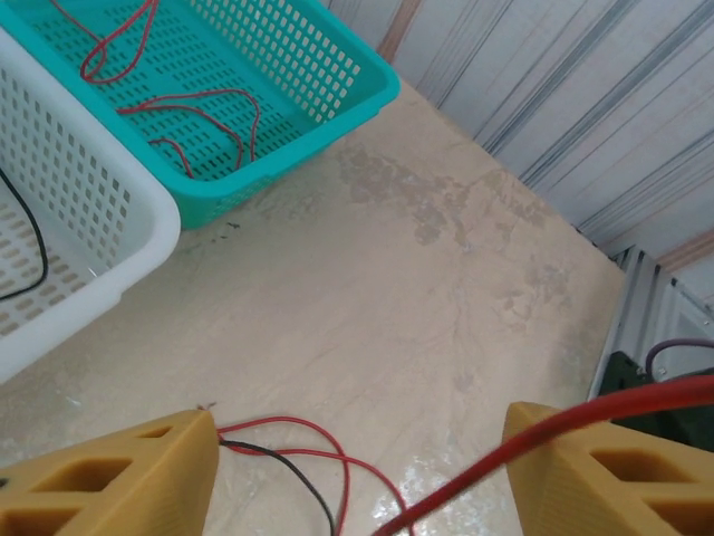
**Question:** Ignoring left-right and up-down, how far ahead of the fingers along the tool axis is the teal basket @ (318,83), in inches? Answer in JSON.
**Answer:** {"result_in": 16.8}

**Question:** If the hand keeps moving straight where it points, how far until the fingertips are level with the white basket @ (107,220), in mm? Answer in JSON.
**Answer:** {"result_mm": 201}

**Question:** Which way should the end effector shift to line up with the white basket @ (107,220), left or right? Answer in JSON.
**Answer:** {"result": "left"}

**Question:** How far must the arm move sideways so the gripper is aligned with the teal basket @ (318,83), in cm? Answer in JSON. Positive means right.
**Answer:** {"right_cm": -4.0}

